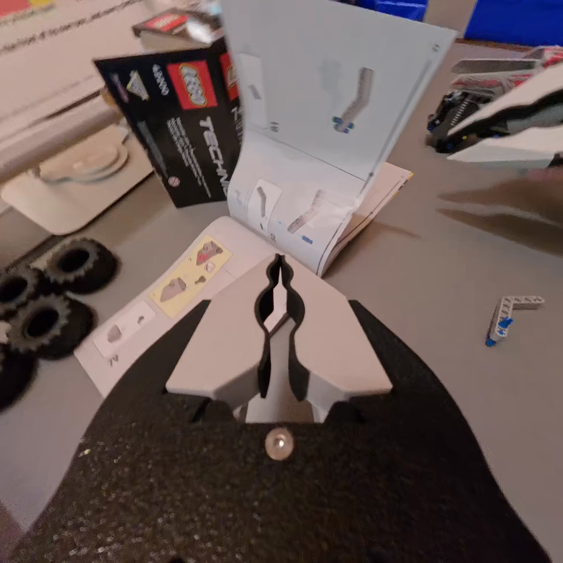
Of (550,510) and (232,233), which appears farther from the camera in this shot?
(232,233)

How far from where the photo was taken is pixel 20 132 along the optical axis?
0.189 meters

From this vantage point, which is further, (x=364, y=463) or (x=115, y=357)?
(x=115, y=357)

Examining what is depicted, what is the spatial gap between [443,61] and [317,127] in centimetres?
45.3

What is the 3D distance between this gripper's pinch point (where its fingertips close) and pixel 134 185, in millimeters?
274

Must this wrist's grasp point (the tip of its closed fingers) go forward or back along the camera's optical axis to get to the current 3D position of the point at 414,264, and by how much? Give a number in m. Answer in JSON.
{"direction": "forward", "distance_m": 0.078}

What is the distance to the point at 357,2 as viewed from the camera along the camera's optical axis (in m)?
0.288

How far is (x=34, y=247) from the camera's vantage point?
0.274m

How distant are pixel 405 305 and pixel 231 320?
181 mm

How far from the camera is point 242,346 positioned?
77 mm

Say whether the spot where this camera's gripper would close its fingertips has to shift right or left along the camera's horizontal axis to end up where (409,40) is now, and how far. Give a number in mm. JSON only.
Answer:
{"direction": "right", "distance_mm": 62}

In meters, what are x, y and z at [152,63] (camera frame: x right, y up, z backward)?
(-0.096, 0.162, -0.175)

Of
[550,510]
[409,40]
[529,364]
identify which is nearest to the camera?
[409,40]

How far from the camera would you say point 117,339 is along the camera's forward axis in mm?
214

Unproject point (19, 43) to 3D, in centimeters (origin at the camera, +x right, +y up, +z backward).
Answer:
(-20.4, 18.5, -18.3)

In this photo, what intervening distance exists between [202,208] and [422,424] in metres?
0.292

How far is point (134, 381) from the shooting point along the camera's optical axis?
0.217 feet

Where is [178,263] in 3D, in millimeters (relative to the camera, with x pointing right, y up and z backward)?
(-108, 19, -249)

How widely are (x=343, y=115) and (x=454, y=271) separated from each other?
0.569 feet

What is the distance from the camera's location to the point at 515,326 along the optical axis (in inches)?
7.76

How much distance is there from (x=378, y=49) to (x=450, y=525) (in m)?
0.184

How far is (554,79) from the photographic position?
16.4cm

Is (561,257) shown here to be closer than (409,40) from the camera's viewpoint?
No

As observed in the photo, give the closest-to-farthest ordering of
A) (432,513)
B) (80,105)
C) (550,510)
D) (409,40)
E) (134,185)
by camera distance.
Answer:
(432,513), (409,40), (550,510), (80,105), (134,185)

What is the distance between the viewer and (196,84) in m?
0.187

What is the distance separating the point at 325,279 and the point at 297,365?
0.163 meters

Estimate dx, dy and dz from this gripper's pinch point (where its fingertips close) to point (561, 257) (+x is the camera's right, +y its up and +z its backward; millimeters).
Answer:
(265, 8, -71)
